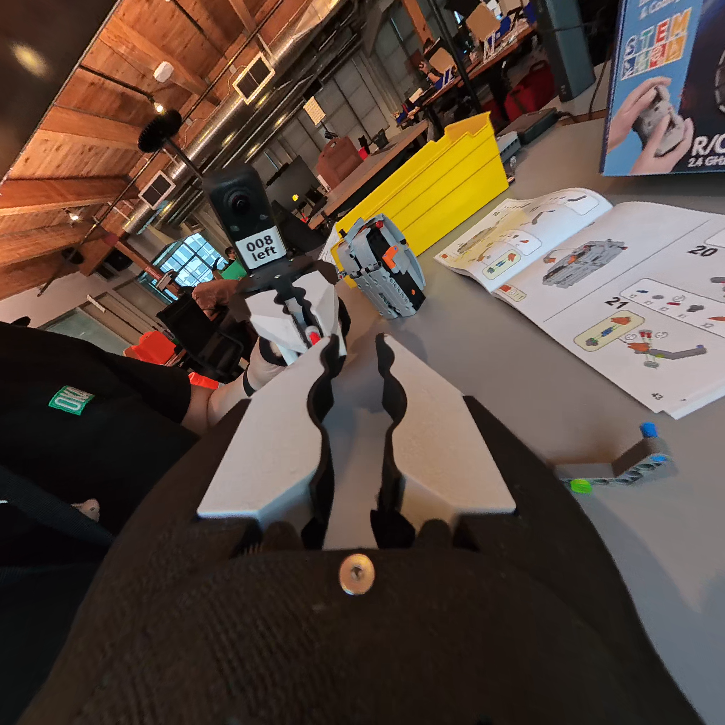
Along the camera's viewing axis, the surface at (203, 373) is 2.48 metres out.
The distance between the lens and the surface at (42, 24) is 2.16 metres.
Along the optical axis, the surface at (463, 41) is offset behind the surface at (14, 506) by 3.06 metres.
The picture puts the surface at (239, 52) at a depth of 4.67 metres.
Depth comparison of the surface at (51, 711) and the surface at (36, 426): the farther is the surface at (36, 426).
